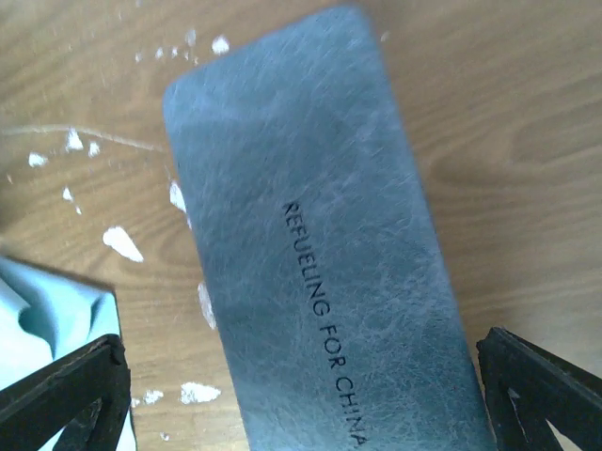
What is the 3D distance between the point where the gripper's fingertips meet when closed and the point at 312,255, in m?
0.026

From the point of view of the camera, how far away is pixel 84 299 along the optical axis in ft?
0.530

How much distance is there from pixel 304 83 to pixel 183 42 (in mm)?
78

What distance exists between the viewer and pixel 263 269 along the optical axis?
0.327 ft

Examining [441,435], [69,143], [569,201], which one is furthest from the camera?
[69,143]

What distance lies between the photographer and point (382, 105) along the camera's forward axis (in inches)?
3.63

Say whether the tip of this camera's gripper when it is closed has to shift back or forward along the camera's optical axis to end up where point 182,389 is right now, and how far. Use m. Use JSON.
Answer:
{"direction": "forward", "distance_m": 0.055}

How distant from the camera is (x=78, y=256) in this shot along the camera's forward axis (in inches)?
6.49

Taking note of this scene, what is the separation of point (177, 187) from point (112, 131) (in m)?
0.041

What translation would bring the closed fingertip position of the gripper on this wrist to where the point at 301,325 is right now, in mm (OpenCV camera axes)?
(-1, -7, 1)

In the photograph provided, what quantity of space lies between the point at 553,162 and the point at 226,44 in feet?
0.397

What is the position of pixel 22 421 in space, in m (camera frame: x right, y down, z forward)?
(-0.046, 0.032, 0.060)

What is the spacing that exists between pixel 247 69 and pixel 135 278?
0.102 meters

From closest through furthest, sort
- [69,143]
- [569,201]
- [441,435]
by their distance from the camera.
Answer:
1. [441,435]
2. [569,201]
3. [69,143]

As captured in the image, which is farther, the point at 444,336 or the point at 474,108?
the point at 474,108

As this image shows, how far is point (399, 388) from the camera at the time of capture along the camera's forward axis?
0.090m

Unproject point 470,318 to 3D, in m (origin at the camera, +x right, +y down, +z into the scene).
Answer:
(0.054, 0.029, 0.118)

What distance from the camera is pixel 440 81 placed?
0.119 meters

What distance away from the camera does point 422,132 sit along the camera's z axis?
121 millimetres

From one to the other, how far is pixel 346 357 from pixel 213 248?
0.047 metres

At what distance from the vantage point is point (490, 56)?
0.115 metres

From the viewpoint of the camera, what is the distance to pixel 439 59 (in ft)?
0.391

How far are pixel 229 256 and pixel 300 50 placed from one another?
0.192 feet

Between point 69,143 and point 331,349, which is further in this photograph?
point 69,143

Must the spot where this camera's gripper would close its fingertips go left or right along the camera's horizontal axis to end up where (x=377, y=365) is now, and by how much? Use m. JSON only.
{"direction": "right", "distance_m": 0.018}

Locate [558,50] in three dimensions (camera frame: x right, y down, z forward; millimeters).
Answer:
(77, -53, 110)
